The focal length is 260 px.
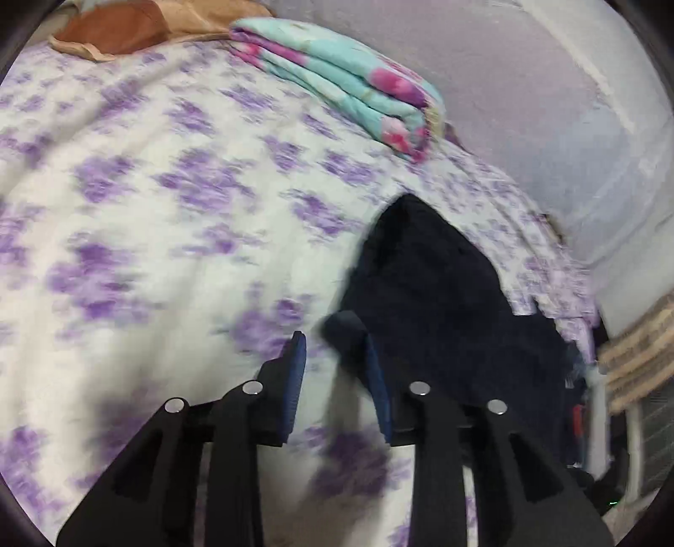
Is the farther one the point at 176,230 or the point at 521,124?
the point at 521,124

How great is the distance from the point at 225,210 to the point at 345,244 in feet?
0.282

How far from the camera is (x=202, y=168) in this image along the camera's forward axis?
0.487 feet

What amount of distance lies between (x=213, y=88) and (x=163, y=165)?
157 millimetres

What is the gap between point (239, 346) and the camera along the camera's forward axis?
0.355 feet

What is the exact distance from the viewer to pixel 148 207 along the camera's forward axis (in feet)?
0.369

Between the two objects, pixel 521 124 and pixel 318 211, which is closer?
pixel 318 211

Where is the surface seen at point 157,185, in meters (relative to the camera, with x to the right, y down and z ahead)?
(-0.107, -0.055, 0.122)

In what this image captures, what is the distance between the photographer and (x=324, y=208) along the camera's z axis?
0.195m

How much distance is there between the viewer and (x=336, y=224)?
19.2 centimetres

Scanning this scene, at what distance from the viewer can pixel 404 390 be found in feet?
0.259

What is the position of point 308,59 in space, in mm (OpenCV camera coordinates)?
(-43, -357, 313)

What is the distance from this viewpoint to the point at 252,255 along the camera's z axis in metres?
0.138

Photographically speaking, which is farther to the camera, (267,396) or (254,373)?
(254,373)

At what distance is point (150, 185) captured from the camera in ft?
0.392

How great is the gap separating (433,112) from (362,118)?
112 mm

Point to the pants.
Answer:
[429,286]

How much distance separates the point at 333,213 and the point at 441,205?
0.828ft

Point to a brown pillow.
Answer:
[118,25]
